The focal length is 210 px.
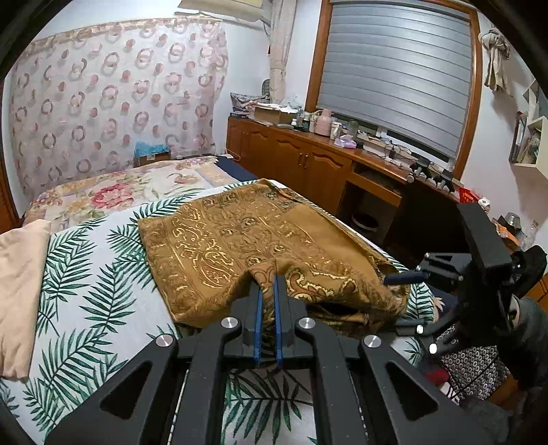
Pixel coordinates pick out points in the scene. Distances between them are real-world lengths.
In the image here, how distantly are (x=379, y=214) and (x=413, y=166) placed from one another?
526 millimetres

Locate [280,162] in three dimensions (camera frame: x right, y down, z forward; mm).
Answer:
(104, -579, 1730)

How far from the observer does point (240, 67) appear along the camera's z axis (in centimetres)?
178.5

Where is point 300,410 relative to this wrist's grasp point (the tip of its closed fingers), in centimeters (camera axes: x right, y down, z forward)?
(2.9, 12.4, 0.4)

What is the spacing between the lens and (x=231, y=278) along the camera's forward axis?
0.241 meters

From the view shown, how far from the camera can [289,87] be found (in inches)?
72.17

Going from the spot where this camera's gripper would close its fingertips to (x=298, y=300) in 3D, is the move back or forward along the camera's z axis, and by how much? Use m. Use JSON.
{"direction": "back", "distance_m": 0.040}

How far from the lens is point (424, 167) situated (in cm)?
102.9

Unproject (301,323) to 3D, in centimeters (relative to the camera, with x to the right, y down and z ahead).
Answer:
(1.3, 3.5, 7.3)

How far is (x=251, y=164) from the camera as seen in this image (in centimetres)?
202.9

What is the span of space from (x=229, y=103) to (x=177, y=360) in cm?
244.1

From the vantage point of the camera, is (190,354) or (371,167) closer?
(190,354)

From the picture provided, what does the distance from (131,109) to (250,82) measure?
132.4cm

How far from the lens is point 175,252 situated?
24.6 centimetres

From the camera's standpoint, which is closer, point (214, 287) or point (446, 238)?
point (214, 287)

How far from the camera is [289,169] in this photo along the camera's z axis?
1676 millimetres

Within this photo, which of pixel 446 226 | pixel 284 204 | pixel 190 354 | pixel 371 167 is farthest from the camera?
pixel 371 167

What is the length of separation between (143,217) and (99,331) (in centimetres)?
21.7

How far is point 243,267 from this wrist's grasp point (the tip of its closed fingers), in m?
0.132

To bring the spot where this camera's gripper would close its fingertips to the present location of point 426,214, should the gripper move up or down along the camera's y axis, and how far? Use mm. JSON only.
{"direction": "up", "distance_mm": 103}

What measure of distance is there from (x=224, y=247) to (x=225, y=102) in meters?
2.230

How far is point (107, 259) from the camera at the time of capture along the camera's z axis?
0.233m

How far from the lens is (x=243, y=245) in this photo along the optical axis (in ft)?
0.953

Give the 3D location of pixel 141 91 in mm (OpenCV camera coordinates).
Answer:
(-1133, -1251, 1344)

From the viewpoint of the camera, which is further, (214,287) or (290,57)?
(290,57)

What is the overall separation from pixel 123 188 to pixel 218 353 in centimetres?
120.7

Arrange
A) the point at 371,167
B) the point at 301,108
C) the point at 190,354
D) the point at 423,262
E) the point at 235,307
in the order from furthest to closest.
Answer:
the point at 301,108 → the point at 371,167 → the point at 423,262 → the point at 235,307 → the point at 190,354
